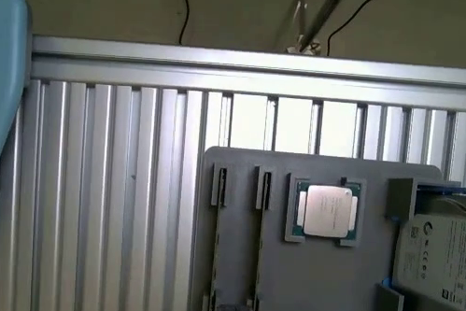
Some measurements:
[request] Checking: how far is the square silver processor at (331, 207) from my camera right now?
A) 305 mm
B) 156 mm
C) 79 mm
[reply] A) 305 mm
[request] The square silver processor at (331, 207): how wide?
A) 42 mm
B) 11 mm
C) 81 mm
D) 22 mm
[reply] A) 42 mm
